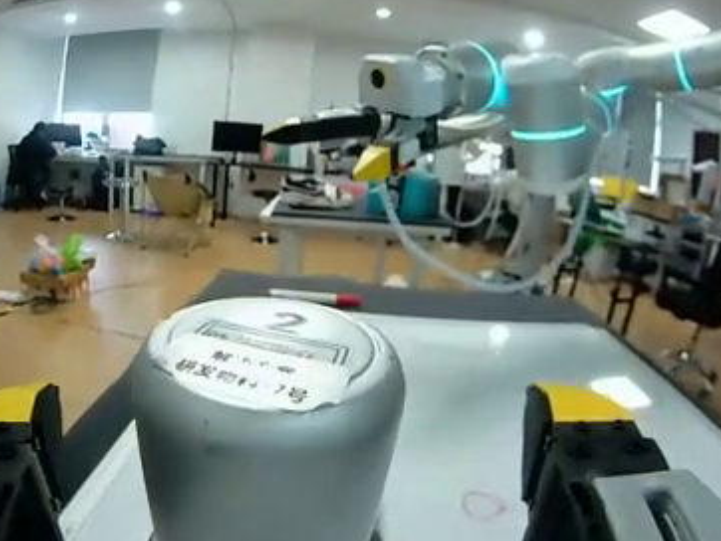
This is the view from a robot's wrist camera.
Q1. What's the depth to point (349, 54), in feet?
A1. 14.9 ft.

Q2. distance camera point (389, 488)
[feet]
A2. 0.9 ft.

Q3. what depth is point (305, 100) at
[feet]
A3. 15.3 ft.

Q4. Estimate how far from the lens point (36, 158) is. [feet]
A4. 12.8 ft.

Q5. How far into the scene is point (46, 231), counting from the camera, in feet?
A5. 11.0 ft.

Q6. Range to point (556, 0), in feet?
A6. 10.1 ft.

Q7. please estimate depth for point (204, 172)
[feet]
A7. 15.3 ft.

Q8. what is distance between point (349, 54) and point (46, 231)
[feet]
A8. 13.0 ft.

